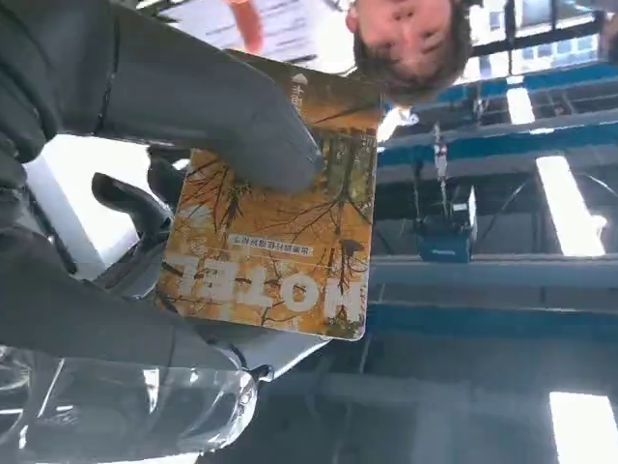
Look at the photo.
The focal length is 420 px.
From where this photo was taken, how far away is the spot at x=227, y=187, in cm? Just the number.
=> 11.8
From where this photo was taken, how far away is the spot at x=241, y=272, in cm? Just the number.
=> 11.0
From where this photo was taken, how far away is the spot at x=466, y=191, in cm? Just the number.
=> 210.8
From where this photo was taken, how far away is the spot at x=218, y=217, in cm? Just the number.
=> 11.5
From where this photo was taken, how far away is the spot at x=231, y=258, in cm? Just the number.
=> 11.1
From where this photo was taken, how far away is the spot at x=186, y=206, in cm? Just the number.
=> 11.6
